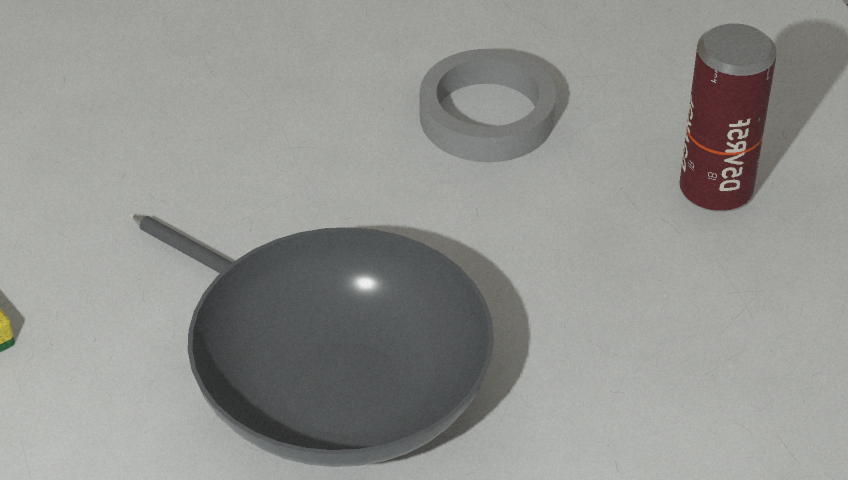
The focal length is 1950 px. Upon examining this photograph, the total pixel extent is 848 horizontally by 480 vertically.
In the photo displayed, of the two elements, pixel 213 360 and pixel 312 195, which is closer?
pixel 213 360

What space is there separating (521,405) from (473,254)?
140 millimetres

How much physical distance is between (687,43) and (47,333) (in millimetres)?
549

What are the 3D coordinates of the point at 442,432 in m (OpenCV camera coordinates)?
(0.012, 0.122, 1.237)

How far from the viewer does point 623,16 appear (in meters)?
1.539

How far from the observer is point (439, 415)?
1.224 meters

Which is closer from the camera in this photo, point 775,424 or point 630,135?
point 775,424

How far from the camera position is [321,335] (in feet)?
4.231

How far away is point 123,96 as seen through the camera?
1469 millimetres

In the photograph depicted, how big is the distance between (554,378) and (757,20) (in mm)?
414

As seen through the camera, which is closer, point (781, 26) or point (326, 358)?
point (326, 358)

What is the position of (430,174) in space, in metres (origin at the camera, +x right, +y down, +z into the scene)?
(0.005, -0.047, 1.408)

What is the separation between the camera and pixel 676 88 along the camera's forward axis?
147.7 centimetres

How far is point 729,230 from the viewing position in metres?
1.368

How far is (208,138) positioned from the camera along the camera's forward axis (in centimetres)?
143.5

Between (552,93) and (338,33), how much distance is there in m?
0.191

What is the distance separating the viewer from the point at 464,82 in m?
1.474

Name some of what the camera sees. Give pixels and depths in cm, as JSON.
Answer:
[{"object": "pen", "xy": [182, 243], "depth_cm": 134.3}, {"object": "can", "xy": [727, 116], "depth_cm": 131.3}]
